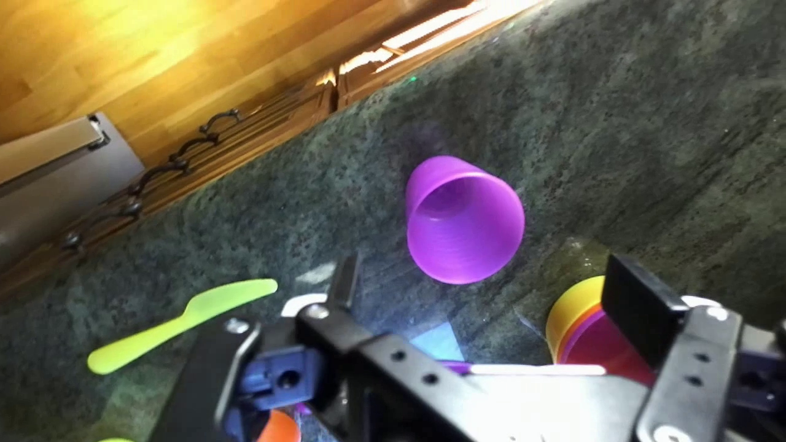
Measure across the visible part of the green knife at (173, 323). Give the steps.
Real size ≈ 17.2 cm
Endpoints: (87, 366), (266, 278)
Apparent size = √((266 - 87)² + (366 - 278)²) = 199 px
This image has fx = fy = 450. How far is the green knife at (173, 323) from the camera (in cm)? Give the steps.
Distance from the camera = focal length · real size / apparent size = 450 · 17.2 / 199 = 38.9 cm
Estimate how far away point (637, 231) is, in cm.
40.4
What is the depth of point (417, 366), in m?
0.089
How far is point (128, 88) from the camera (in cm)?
120.6
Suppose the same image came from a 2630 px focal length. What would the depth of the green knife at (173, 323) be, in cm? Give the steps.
Distance from the camera = focal length · real size / apparent size = 2630 · 17.2 / 199 = 227.3 cm
